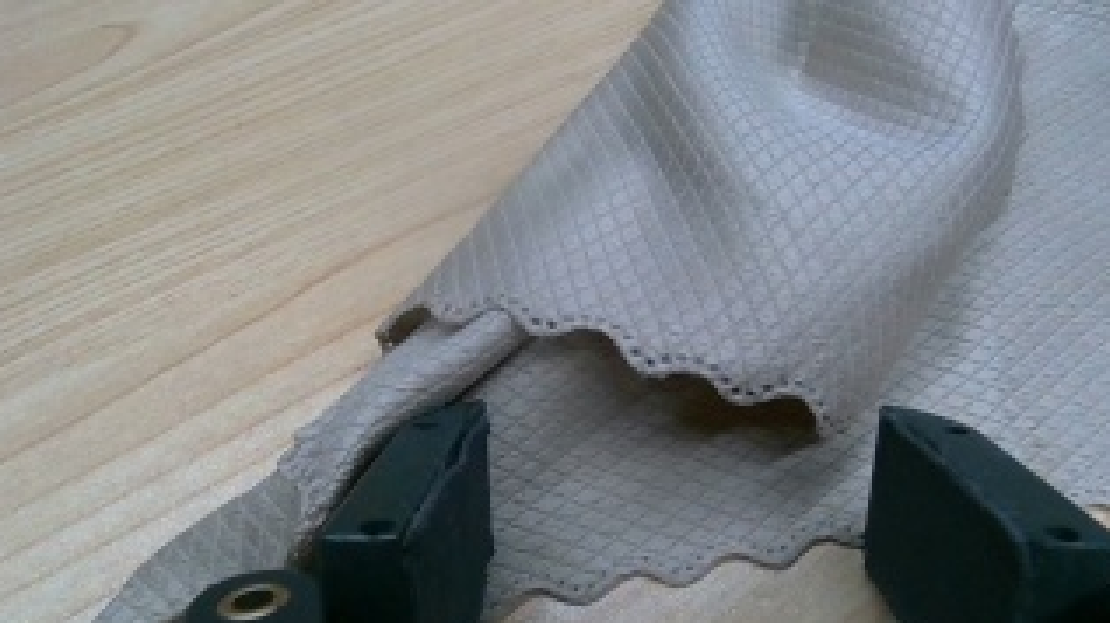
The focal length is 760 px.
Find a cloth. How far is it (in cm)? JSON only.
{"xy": [849, 215], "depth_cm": 9.7}
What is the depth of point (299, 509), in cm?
9.4
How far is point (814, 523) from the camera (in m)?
0.100
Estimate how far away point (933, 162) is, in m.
0.103
